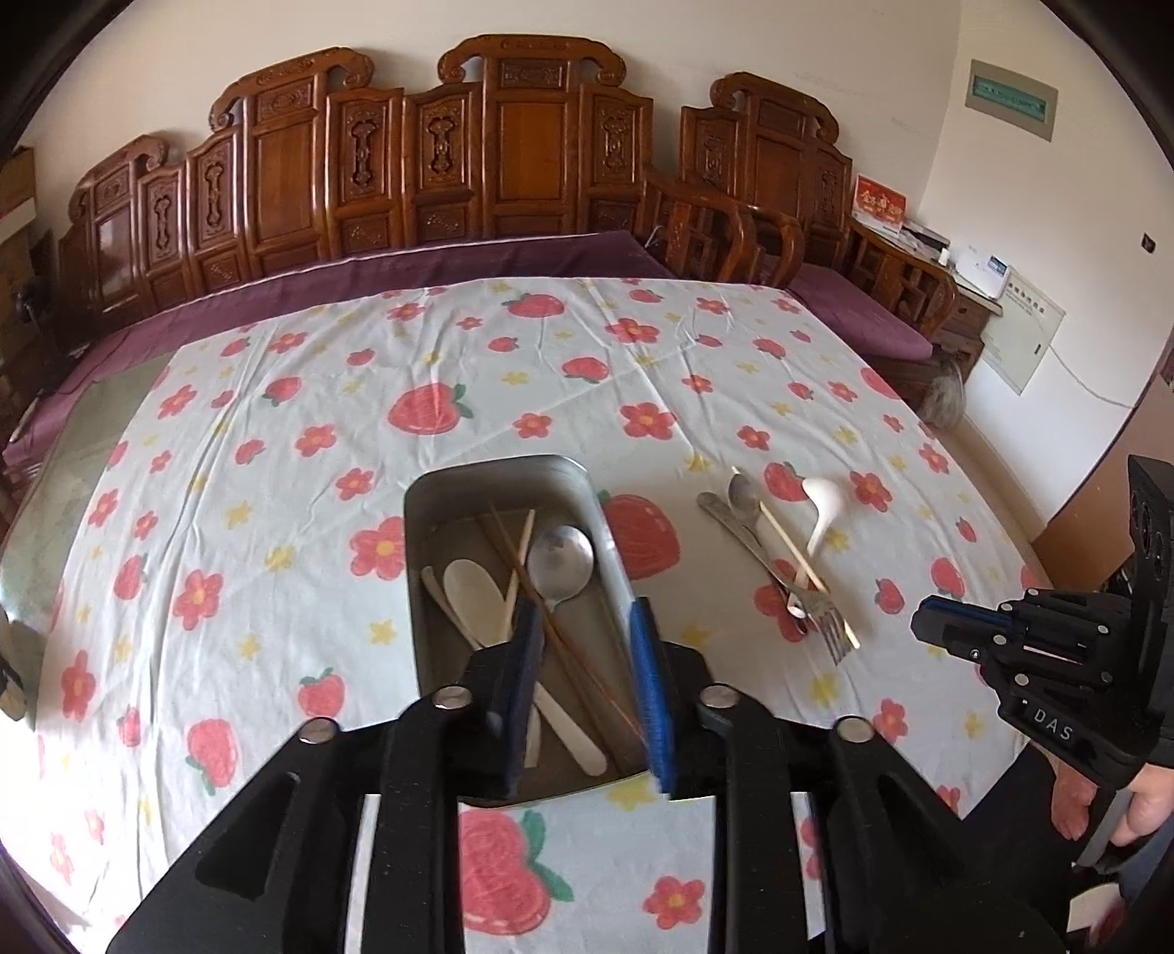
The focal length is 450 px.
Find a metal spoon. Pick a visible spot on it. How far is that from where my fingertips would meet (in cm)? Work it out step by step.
Where the fingertips would meet: pixel (585, 617), depth ≈ 13.1 cm
Metal spoon: pixel (562, 562), depth ≈ 29.1 cm
Ahead = object depth − fingertip depth = 29.1 − 13.1 = 16.0 cm
Right of the fingertips ≈ -1.5 cm
Down from the fingertips ≈ 0.6 cm
Total distance = √(ahead² + right² + down²) = √(16.0² + (-1.5)² + 0.6²) = 16.1 cm
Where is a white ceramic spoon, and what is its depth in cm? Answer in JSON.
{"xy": [822, 503], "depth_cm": 35.0}
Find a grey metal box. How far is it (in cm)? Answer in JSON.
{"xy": [434, 507], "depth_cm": 30.3}
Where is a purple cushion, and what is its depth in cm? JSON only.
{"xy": [456, 257], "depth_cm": 95.4}
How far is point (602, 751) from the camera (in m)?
0.23
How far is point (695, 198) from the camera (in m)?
0.83
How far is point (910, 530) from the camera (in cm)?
36.9
